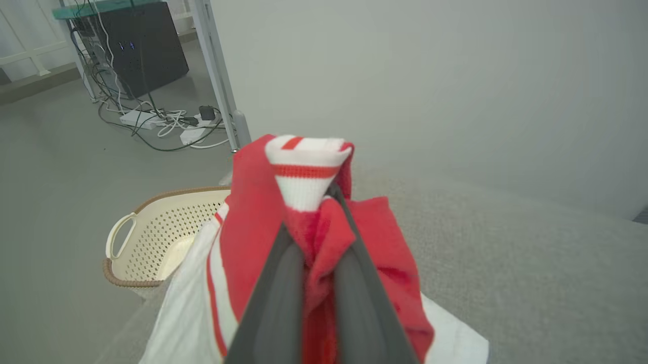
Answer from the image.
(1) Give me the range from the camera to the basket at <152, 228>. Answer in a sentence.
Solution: That's 0.592m.
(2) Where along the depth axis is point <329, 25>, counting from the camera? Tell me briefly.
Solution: Approximately 0.481m.
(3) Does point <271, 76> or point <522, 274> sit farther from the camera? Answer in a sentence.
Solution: The more distant is point <271, 76>.
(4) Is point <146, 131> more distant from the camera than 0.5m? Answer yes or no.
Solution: yes
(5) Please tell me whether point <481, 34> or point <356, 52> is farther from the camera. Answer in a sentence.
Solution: Point <356, 52> is the more distant one.
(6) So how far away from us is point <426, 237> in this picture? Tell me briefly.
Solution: Roughly 0.224m.
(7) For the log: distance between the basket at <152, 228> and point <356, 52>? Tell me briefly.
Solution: Looks like 0.619m.
